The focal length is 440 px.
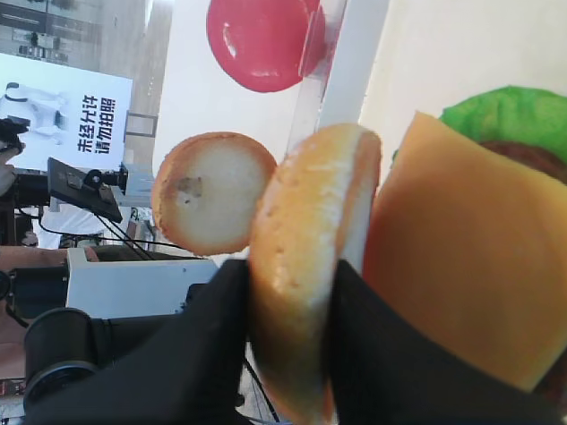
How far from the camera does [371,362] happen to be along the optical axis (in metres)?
0.071

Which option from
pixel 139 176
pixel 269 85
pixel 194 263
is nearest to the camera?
pixel 269 85

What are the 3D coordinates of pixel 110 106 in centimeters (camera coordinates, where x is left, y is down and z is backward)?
(97.9, -60.4, -247.9)

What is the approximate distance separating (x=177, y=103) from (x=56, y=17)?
17.338ft

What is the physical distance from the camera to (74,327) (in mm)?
419

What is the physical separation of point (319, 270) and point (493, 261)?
6.7 cm

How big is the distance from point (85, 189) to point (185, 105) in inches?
25.75

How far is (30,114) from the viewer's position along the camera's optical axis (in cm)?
232.8

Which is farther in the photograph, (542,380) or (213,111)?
(213,111)

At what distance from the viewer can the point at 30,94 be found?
2289 mm

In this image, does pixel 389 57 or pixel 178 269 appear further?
pixel 178 269

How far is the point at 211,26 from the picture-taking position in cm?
26.4

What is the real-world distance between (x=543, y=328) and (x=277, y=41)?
22.5cm

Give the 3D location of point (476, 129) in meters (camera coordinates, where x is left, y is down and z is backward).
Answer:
(-0.077, -0.033, -0.173)

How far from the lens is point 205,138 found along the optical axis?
300 mm

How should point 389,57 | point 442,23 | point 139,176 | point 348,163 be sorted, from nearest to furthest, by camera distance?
point 348,163 → point 442,23 → point 389,57 → point 139,176

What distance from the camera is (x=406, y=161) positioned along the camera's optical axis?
171mm

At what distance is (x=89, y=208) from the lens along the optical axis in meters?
1.034

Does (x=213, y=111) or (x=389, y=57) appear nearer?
(x=389, y=57)

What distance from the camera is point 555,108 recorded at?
14.8 cm

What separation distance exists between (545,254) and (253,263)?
3.23 inches

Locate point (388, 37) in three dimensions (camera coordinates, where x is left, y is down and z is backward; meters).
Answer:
(-0.060, -0.101, -0.249)

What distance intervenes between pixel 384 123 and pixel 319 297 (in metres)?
0.174
